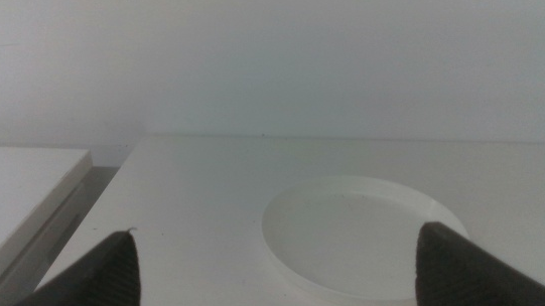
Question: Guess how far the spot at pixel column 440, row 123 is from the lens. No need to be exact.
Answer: That's 63 cm.

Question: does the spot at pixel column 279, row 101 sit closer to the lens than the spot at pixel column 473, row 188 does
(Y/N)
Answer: N

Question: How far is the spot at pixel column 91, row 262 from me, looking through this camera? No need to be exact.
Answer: About 10 cm.

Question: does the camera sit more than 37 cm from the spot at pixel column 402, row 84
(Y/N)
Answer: Y

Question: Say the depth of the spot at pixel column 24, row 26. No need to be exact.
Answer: It's about 59 cm away.

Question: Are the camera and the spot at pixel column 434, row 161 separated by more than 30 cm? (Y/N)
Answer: Y

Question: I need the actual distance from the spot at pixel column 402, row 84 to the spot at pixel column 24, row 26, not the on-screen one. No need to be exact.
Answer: approx 50 cm

